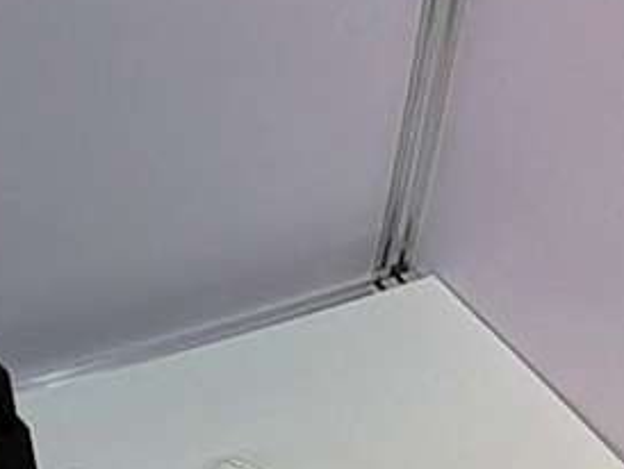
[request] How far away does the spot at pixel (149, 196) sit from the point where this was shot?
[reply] Looks like 719mm.
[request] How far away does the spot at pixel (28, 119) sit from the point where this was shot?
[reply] Looks like 608mm.
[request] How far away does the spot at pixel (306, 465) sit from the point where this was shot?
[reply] Looks like 660mm.
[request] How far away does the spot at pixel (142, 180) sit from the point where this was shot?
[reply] Looks like 705mm.
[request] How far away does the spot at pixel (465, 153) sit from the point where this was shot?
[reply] Looks like 817mm.
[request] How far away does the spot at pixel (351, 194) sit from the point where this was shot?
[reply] Looks like 866mm.
